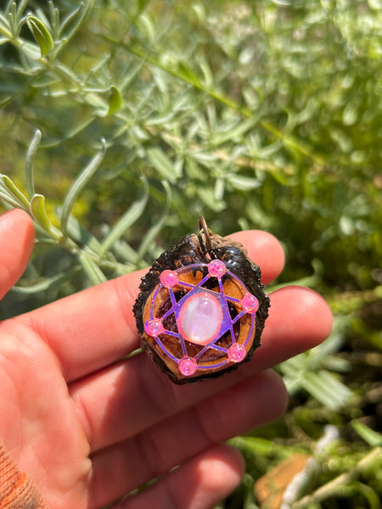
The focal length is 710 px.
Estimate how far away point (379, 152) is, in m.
0.275
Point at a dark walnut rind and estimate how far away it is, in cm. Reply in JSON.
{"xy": [199, 255], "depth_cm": 19.5}
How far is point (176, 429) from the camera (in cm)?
23.9
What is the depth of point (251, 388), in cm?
23.4
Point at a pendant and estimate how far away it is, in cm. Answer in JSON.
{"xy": [201, 307], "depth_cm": 18.3}
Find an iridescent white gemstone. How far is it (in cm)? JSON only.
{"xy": [200, 318], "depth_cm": 18.2}
